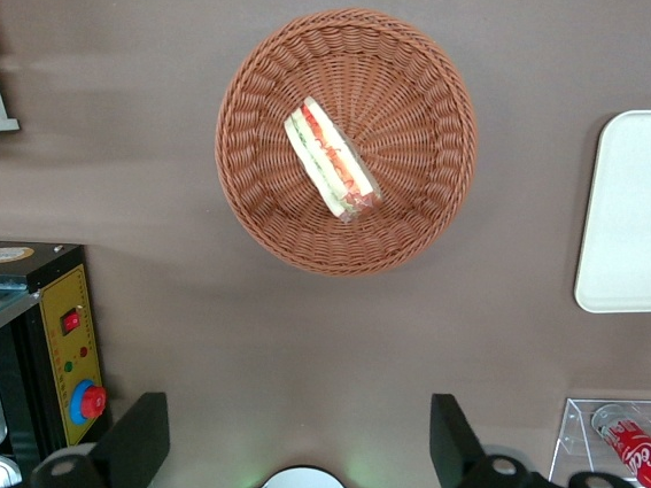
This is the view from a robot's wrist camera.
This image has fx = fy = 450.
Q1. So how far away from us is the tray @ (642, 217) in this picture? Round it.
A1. 22 inches or so.

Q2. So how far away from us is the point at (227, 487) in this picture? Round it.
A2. 28 inches or so.

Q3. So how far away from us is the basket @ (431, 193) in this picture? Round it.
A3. 21 inches or so.

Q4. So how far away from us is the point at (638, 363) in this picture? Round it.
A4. 25 inches or so.

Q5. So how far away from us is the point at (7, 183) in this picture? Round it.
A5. 23 inches or so.

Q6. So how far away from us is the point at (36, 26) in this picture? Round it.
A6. 21 inches or so.

